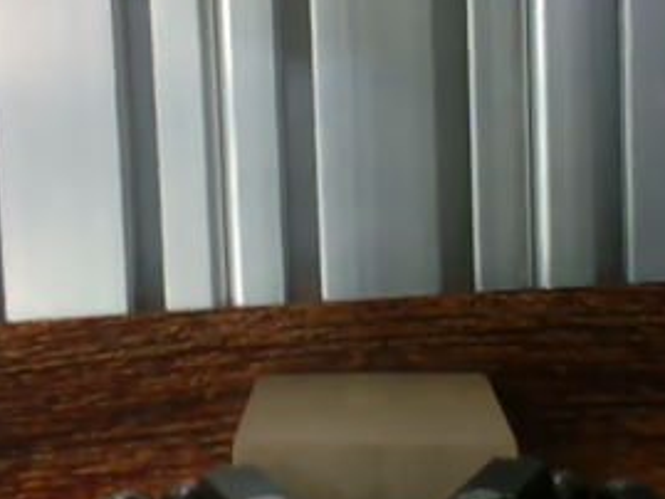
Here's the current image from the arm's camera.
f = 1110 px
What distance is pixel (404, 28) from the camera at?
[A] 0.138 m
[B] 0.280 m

[B]

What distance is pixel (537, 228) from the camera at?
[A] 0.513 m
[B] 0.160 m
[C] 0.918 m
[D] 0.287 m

[D]

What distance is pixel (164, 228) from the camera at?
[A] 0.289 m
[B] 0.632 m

[A]

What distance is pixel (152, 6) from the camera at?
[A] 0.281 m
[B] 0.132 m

[A]

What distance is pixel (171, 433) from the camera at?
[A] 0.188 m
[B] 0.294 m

[B]

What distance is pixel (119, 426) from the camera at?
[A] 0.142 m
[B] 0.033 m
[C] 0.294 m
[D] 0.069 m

[C]

